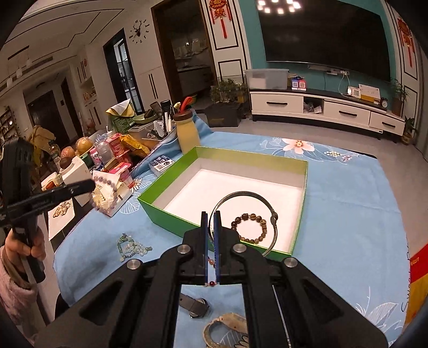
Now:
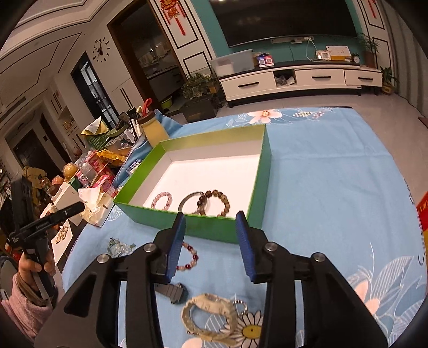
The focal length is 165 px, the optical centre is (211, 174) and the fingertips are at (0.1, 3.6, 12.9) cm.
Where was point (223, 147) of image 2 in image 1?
[261, 171]
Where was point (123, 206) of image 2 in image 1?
[145, 205]
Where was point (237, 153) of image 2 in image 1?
[272, 180]
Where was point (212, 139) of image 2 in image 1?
[250, 159]
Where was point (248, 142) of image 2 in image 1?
[289, 174]
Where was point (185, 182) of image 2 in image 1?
[215, 195]
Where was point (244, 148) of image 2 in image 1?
[283, 178]
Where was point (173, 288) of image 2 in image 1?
[194, 303]
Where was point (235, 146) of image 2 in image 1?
[273, 172]
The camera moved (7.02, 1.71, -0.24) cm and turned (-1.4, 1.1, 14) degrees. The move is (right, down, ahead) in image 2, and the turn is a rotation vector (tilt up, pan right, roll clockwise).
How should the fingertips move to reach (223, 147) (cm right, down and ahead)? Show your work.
In image 1: (261, 171)
Lens distortion: small
With the camera's turn undone = (261, 171) rotated by (1.4, -1.1, -14) degrees = (255, 155)
Disparity in x = 255 - 223 = 32 px
Pixels from centre = 255 - 211 = 44 px
Depth = (focal length * move right - pixels from centre * move ahead) / disparity = (165 * 7.02 - 44 * (-0.24)) / 32 = (1158.3 - (-10.56)) / 32 = 1168.86 / 32 = 36.5 cm
Right of the camera = (x - centre x) * depth / focal length = (223 - 211) * 36.5 / 165 = 2.7 cm
Down from the camera = (y - centre y) * depth / focal length = (147 - 174) * 36.5 / 165 = -6.0 cm
From the fingertips = (right, down, depth) - fingertips = (2.7, -6.0, 36.5) - (0.1, 3.6, 12.9) = (2.6, -9.6, 23.6) cm
If I closed now, would that point be between the fingertips? no
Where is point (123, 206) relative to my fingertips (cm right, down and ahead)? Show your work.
In image 1: (145, 205)
Lens distortion: too large to triangulate
Estimated depth: about 28.1 cm
Right of the camera: about -16.9 cm
Down from the camera: about 6.2 cm
From the fingertips = (right, down, depth) - fingertips = (-16.9, 6.2, 28.1) - (0.1, 3.6, 12.9) = (-17.0, 2.6, 15.2) cm
If I closed now, would that point be between the fingertips? no
